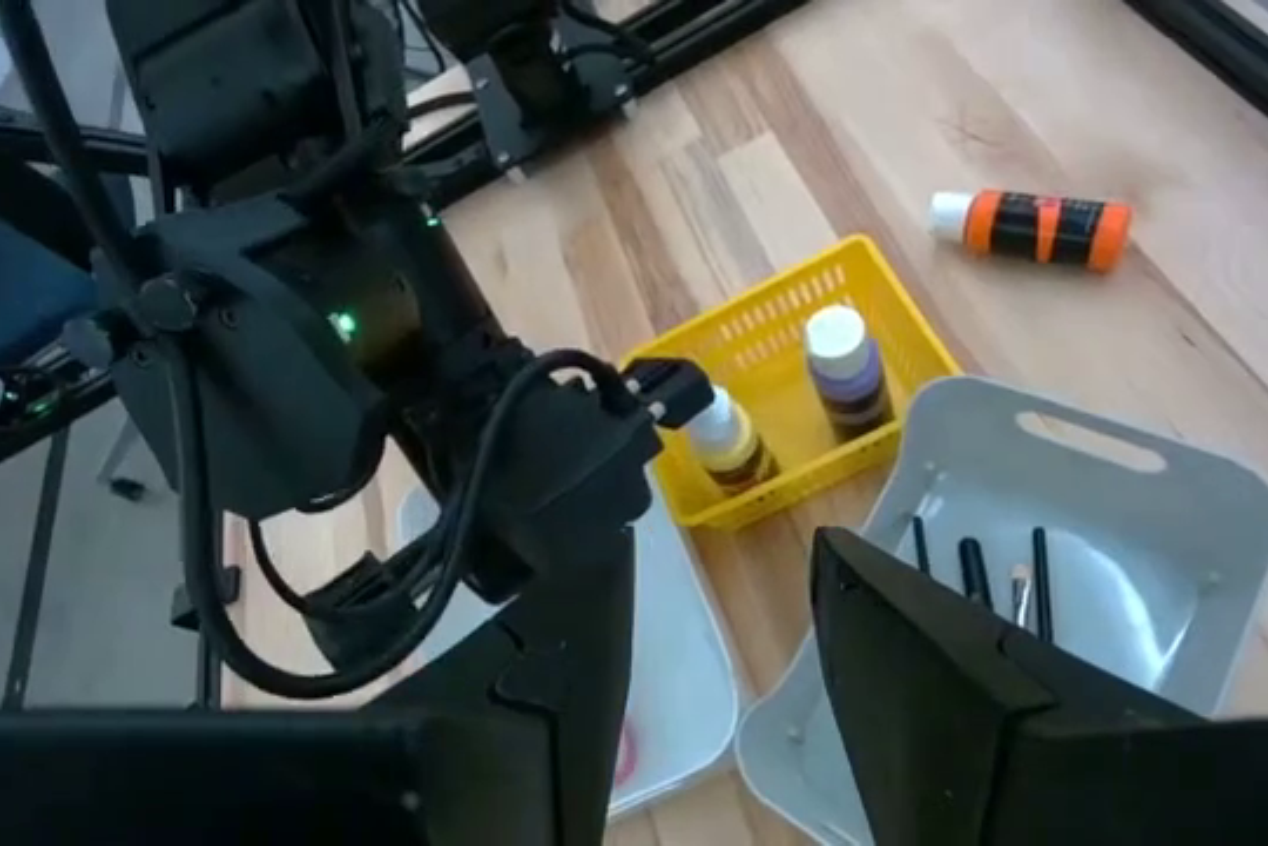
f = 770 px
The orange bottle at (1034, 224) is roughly 33 mm across.
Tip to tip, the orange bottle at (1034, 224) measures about 100 mm.
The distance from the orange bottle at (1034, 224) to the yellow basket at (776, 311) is 143 mm.
